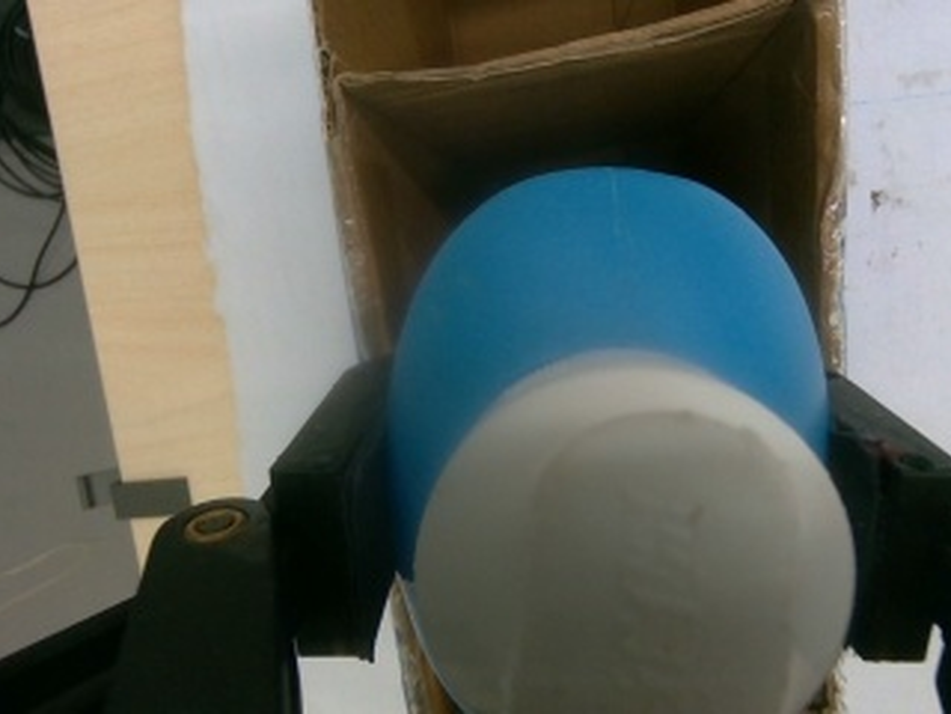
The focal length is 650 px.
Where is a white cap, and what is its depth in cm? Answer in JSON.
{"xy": [634, 563], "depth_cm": 5.8}
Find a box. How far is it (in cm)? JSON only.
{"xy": [488, 93], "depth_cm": 13.3}
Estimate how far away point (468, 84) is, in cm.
12.6
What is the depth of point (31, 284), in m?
1.125
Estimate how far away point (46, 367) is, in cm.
115.1
